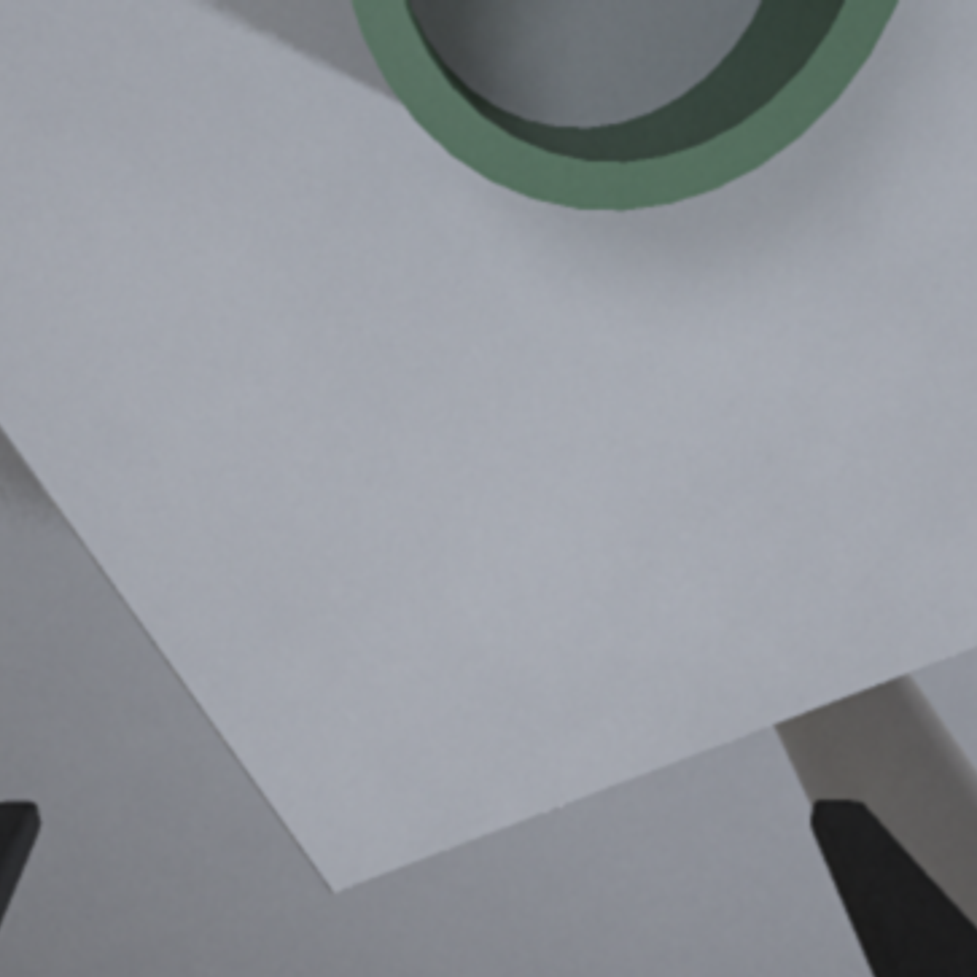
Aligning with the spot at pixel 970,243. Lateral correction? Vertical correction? right: 12.0 cm; up: 2.6 cm
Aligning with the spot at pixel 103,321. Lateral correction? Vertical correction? left: 7.3 cm; up: 0.8 cm
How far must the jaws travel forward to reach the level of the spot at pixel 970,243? around 15.2 cm
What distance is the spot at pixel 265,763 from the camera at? around 30.6 cm
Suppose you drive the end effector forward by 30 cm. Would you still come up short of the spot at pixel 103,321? no
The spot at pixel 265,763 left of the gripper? yes
